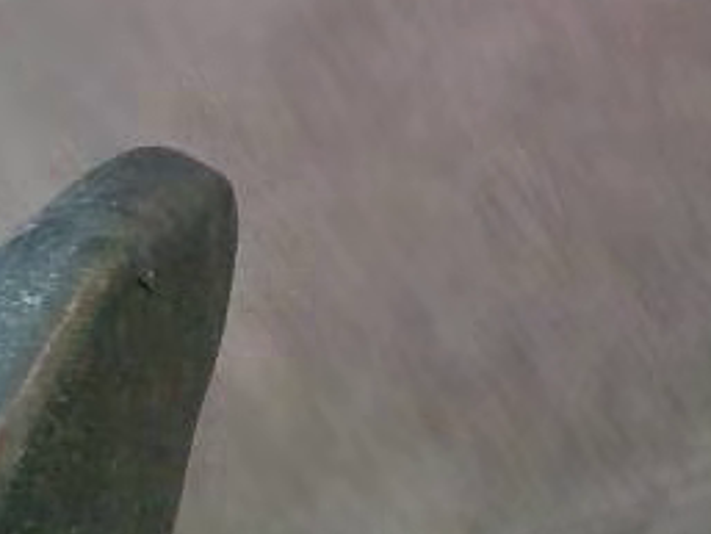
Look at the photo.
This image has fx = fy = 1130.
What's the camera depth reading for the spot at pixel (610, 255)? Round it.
Roughly 25 centimetres from the viewpoint.
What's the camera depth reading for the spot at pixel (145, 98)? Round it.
Roughly 28 centimetres from the viewpoint.
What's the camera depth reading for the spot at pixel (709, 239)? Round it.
Roughly 24 centimetres from the viewpoint.
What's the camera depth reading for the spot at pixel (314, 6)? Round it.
Roughly 29 centimetres from the viewpoint.
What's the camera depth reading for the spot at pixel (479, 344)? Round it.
Roughly 24 centimetres from the viewpoint.
